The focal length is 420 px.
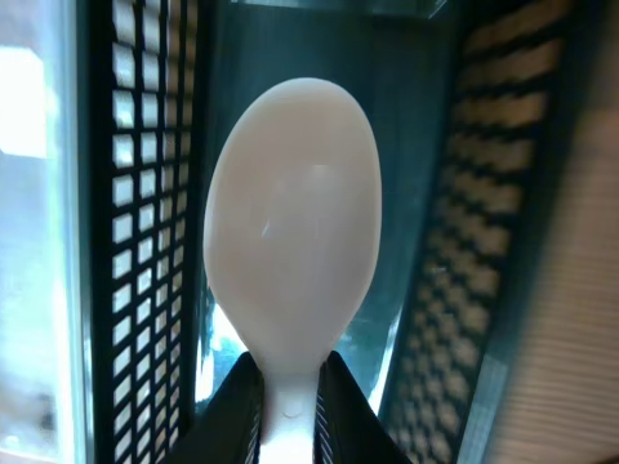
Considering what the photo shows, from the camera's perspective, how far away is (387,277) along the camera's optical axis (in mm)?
200

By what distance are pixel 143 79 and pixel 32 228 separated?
0.417 feet

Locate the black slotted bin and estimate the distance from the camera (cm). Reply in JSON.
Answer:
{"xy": [142, 193], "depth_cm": 14.0}

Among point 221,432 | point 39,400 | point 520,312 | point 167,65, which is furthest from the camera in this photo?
point 39,400

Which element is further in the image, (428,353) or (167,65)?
(428,353)

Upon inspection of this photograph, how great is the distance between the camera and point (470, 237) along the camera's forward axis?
0.198 m

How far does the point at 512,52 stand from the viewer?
17.6cm

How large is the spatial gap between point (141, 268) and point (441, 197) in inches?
5.20

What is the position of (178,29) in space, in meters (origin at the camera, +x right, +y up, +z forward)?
(-0.047, 0.072, 0.146)

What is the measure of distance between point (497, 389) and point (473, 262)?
7.0 cm

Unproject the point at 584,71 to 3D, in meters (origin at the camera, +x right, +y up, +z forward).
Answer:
(0.113, 0.066, 0.177)

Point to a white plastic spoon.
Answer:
(290, 239)

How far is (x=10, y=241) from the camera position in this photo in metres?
0.208

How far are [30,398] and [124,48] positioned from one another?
21.8 cm

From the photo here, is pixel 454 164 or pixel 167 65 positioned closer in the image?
pixel 167 65

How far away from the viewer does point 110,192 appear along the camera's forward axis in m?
0.122

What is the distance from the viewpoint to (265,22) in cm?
17.3

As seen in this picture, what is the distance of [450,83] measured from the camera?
180 mm

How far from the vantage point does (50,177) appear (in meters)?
0.198
